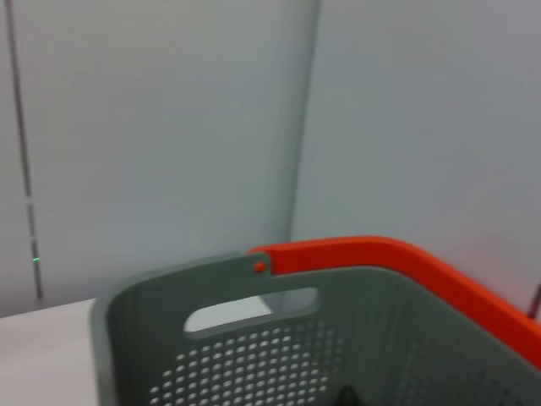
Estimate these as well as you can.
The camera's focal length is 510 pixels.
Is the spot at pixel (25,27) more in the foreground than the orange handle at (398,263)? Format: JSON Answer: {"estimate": false}
